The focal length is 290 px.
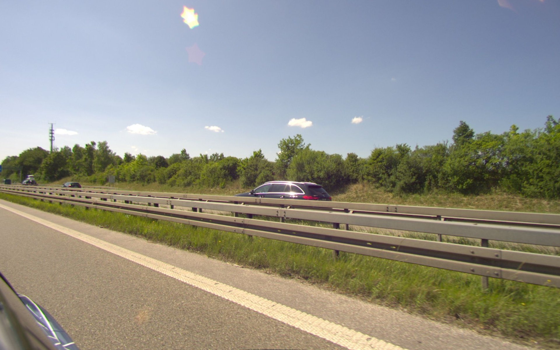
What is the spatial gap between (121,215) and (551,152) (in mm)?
30745

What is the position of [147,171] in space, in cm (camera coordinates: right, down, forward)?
(-3050, -66, 6908)

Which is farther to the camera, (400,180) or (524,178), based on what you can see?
(400,180)

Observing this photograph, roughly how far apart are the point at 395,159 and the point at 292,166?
1251 centimetres

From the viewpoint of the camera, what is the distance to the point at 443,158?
28.5 metres

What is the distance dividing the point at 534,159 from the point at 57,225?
31911 mm

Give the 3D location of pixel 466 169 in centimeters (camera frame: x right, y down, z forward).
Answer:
(1733, -39, 2641)

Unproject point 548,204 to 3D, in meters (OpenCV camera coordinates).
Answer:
(20.65, 2.21, 22.03)

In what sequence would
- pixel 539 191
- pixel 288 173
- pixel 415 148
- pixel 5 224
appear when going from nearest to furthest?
pixel 5 224 < pixel 539 191 < pixel 415 148 < pixel 288 173

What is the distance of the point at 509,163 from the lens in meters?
26.8

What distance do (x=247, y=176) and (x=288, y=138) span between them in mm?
8445

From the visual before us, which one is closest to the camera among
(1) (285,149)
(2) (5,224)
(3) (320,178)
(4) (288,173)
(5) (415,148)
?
(2) (5,224)

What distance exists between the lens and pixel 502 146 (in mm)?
26560

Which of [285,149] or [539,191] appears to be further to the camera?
[285,149]

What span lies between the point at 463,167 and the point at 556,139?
6.96 m

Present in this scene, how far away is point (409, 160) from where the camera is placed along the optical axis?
30030 mm

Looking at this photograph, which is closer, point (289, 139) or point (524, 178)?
point (524, 178)

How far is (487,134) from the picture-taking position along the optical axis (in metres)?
27.0

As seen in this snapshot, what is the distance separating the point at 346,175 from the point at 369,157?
3316mm

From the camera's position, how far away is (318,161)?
35.8 m

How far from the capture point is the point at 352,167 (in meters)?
35.9

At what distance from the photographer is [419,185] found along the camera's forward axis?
94.8 feet

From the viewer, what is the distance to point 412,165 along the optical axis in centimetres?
2919
